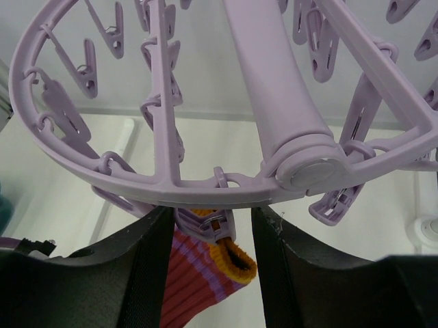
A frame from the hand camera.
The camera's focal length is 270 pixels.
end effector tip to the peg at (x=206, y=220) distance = 1.2 centimetres
